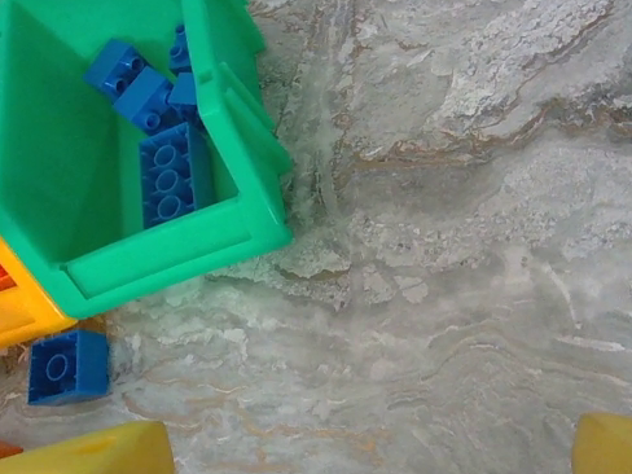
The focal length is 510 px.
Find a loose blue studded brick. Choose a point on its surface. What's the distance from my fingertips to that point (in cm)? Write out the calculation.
Where the fingertips would meet: at (372, 442), depth ≈ 9.3 cm
Loose blue studded brick: at (69, 368), depth ≈ 25.0 cm
Forward = object depth − fingertip depth = 25.0 − 9.3 = 15.7 cm
Right of the fingertips ≈ -14.9 cm
Down from the fingertips ≈ 2.3 cm
Total distance = √(forward² + right² + down²) = √(15.7² + (-14.9)² + 2.3²) = 21.8 cm
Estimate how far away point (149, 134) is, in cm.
28.5
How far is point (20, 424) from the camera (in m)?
0.274
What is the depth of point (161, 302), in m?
0.272
